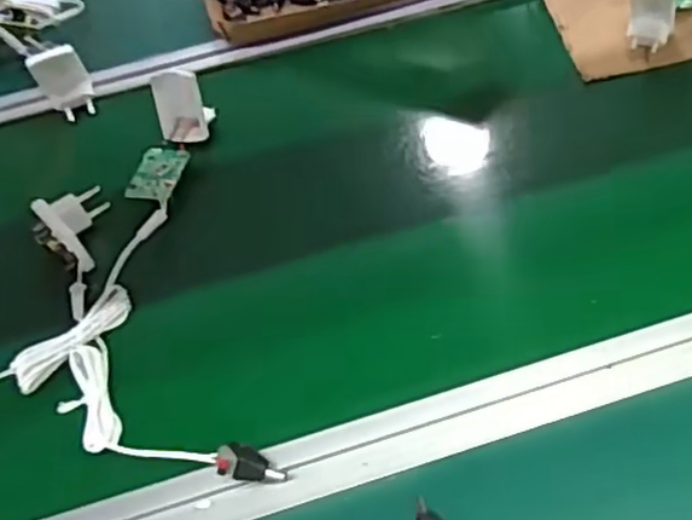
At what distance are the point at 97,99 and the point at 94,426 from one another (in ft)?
1.169

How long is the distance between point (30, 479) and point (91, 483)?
1.38 inches

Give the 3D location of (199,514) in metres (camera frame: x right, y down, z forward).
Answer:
(-0.079, 0.145, 0.469)

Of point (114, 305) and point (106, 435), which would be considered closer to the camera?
point (106, 435)

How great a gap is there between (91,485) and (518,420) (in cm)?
27.2

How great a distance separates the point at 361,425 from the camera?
18.55 inches

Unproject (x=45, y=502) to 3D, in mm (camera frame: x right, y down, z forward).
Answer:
(-179, 148, 524)

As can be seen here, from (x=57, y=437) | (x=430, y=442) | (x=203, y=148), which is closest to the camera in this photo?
(x=430, y=442)

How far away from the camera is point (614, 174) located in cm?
95.0

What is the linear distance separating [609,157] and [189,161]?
0.558 meters

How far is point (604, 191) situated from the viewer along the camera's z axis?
37.36 inches

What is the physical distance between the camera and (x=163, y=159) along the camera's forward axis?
0.658 meters

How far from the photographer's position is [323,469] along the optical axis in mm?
467

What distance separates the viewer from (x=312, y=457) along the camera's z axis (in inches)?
18.53

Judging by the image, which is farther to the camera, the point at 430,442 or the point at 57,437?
the point at 57,437

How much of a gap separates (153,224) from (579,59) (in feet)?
1.235

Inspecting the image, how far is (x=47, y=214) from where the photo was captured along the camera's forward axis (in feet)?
2.007

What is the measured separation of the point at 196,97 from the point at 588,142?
51.8cm

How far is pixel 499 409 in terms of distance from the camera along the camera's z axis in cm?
46.1

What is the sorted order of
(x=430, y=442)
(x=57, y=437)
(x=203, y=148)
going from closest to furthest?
(x=430, y=442)
(x=57, y=437)
(x=203, y=148)

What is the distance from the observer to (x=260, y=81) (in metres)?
0.718

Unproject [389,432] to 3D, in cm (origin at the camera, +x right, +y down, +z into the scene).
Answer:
(2.9, 10.4, 46.8)

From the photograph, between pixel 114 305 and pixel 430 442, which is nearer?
pixel 430 442
